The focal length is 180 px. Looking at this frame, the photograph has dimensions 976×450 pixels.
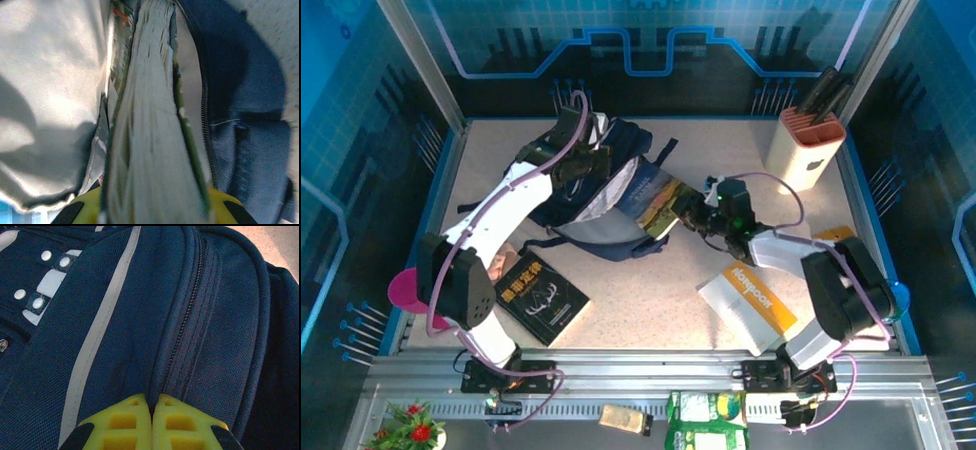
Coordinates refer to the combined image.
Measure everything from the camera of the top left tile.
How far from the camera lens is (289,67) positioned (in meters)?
0.14

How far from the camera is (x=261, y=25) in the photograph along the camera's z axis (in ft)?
0.50

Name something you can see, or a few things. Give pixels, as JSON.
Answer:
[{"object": "book", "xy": [149, 140]}]

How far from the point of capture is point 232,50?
0.534 ft

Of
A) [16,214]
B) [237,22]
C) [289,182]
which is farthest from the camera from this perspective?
[16,214]

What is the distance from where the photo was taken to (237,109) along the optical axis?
151 mm

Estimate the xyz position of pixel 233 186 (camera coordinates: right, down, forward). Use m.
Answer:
(0.065, 0.057, 0.142)

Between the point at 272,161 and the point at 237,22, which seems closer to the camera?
the point at 272,161

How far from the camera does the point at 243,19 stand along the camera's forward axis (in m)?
0.17

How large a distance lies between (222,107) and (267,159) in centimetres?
5.2

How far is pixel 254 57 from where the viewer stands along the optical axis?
15.3cm

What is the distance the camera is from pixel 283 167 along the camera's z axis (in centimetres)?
13.8

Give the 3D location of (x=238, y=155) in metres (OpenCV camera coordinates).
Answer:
(0.070, 0.033, 0.145)

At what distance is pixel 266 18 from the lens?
0.489ft

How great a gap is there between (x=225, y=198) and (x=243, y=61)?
0.13 meters

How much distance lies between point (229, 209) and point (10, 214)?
756mm

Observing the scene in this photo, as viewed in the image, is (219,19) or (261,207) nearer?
(261,207)

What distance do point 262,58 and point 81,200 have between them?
16.4 centimetres
